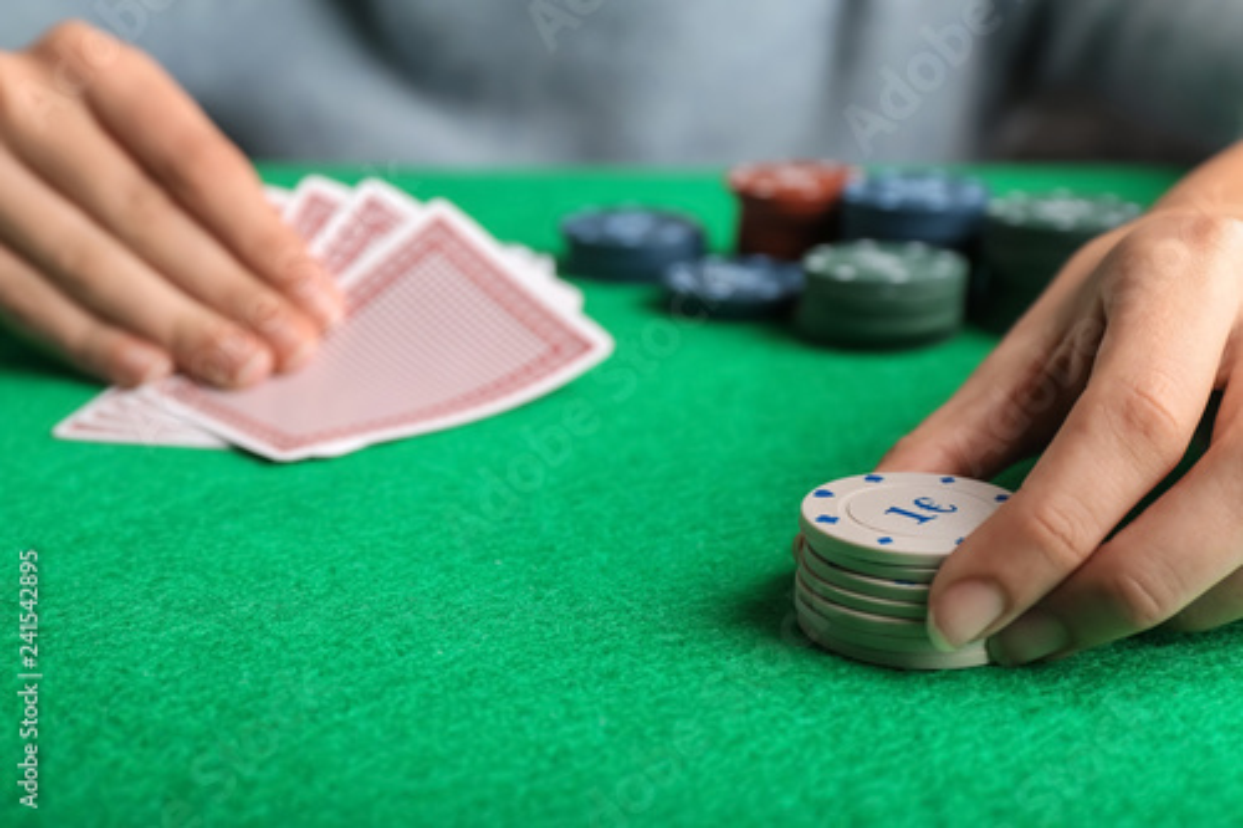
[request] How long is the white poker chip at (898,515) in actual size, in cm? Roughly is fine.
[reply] approximately 3 centimetres
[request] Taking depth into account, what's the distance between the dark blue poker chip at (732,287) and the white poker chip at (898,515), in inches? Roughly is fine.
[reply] approximately 8 inches
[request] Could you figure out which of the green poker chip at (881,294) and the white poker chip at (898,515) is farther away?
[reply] the green poker chip
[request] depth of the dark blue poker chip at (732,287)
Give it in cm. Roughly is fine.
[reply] approximately 52 centimetres
